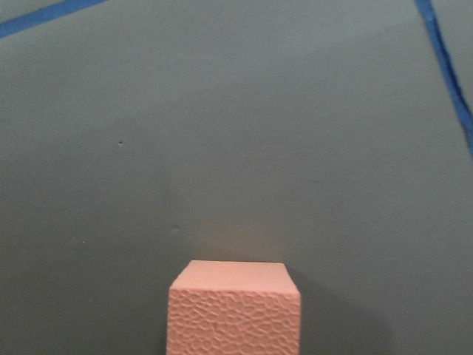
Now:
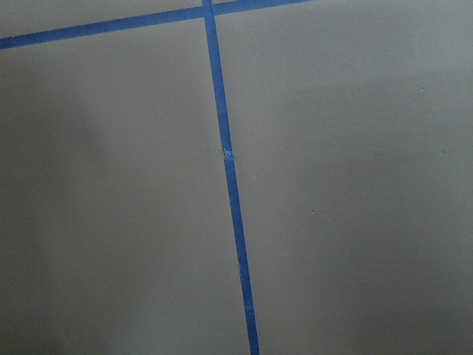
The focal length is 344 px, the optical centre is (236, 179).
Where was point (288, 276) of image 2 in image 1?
out of view
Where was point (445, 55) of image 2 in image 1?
[140, 91]
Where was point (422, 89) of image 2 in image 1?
[121, 143]
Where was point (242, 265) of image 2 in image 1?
out of view
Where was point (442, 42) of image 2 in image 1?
[131, 76]
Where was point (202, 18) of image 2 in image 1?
out of view
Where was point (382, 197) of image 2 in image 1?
[105, 314]
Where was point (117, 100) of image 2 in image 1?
out of view
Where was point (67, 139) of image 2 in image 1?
out of view
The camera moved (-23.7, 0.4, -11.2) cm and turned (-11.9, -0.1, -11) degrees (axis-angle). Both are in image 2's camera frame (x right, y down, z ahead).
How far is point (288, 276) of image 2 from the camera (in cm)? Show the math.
In image 1: out of view, so can't triangulate
Depth ≈ 36.0 cm
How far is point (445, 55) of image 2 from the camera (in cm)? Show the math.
In image 1: (140, 91)
Lens distortion: small
Without the rotation = (140, 91) rotated by (11.9, 0.1, 11) degrees = (160, -9)
Parallax in x = 160 - 445 = -285 px
Pixels from centre = 160 - 236 = -76 px
Depth = (focal length · move right - pixels from centre · move ahead) / parallax = (344 · (-23.7) - (-76) · (-11.2)) / (-285) = (-8152.8 - 851.2) / (-285) = -9004 / (-285) = 31.6 cm
